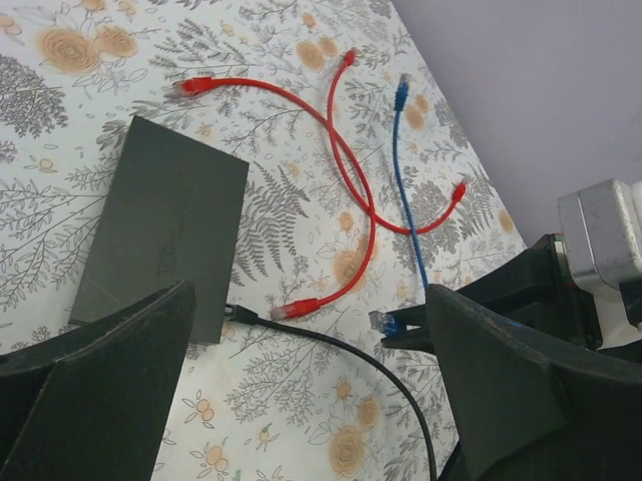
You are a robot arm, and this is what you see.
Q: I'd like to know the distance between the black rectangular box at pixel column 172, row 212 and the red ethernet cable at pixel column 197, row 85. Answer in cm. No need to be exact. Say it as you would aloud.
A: thirteen centimetres
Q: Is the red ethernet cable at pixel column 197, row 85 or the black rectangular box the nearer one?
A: the black rectangular box
